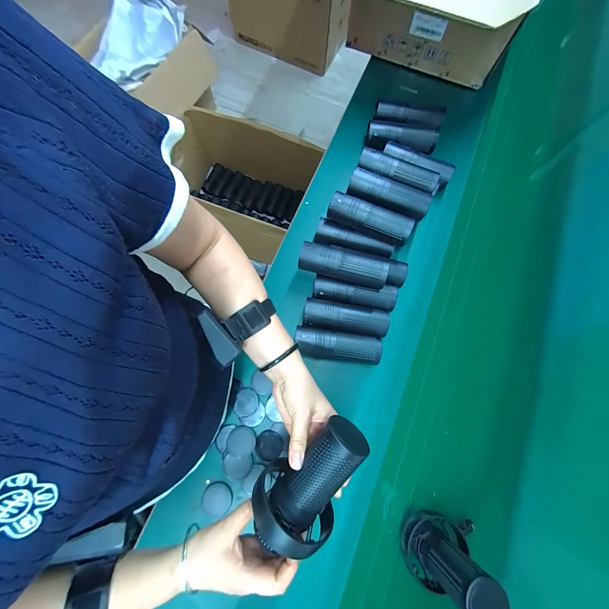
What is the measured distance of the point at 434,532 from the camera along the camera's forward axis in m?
0.435

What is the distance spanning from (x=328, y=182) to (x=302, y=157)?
2.107 ft

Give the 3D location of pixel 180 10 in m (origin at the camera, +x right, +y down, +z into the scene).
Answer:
(-0.552, -1.301, 1.190)

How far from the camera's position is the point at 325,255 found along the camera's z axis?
1.615ft

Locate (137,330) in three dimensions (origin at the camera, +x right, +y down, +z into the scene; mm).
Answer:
(-110, 17, 177)

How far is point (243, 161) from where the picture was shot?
4.284 feet

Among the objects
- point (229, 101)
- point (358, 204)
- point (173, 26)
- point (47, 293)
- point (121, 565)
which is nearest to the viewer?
point (47, 293)

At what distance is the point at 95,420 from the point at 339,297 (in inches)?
16.95

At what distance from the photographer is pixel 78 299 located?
0.473 feet

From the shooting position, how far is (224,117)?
110.7cm

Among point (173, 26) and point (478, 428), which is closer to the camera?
point (478, 428)

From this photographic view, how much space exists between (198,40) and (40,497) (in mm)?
1821

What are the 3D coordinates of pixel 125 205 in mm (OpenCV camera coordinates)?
(-122, -67, 184)

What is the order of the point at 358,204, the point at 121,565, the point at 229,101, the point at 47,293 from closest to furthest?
the point at 47,293
the point at 121,565
the point at 358,204
the point at 229,101

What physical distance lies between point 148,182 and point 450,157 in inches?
28.51

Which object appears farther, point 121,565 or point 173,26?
point 173,26

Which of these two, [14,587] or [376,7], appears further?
[376,7]

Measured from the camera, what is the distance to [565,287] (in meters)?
1.406

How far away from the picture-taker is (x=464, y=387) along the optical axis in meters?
0.632

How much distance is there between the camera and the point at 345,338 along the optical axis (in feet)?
1.654

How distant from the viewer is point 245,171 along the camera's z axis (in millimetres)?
1363

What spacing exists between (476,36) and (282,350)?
908 millimetres

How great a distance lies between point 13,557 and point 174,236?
0.245m
